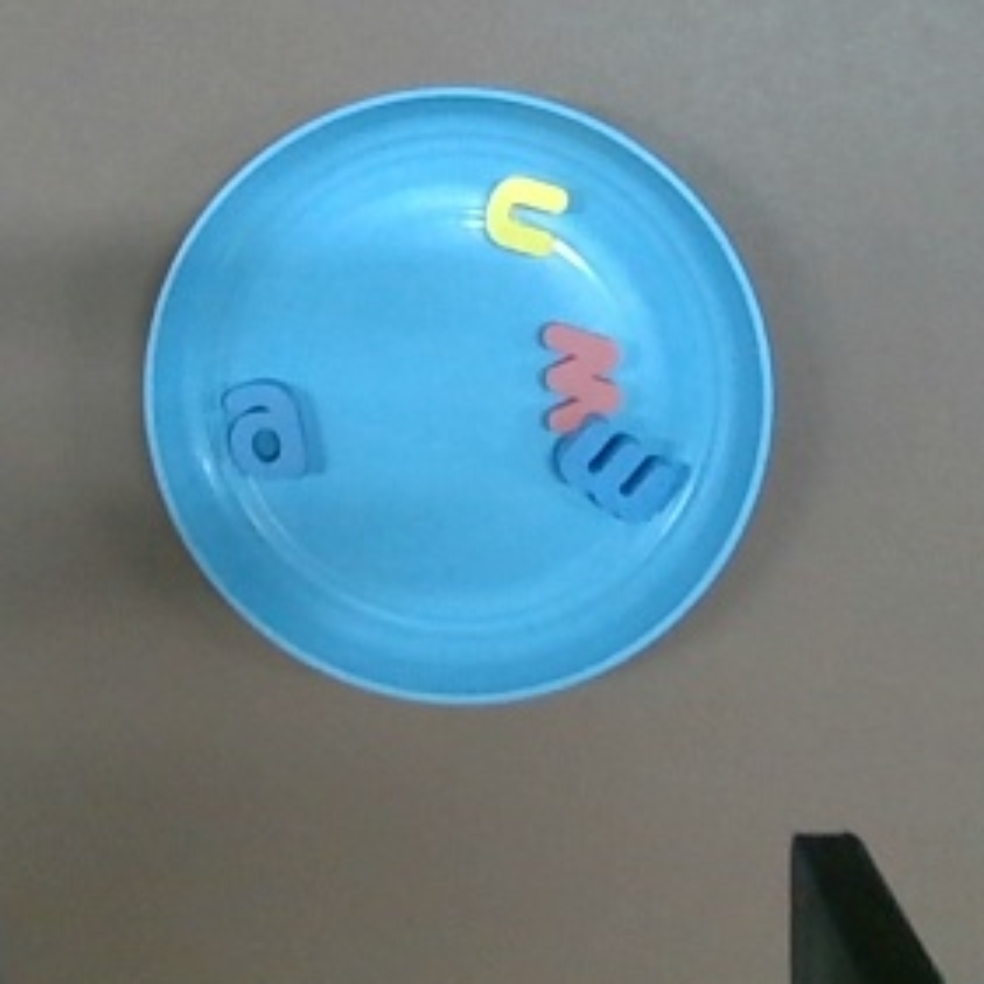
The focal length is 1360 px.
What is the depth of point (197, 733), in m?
0.471
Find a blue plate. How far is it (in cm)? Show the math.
Location: (456, 383)
Endpoints: (148, 426), (768, 364)
Apparent size = √((768 - 148)² + (426 - 364)²) = 623 px
Real size ≈ 19.7 cm
Distance from the camera = focal length × real size / apparent size = 1360 × 19.7 / 623 = 43.0 cm
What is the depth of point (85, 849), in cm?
48.0
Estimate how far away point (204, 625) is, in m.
0.464
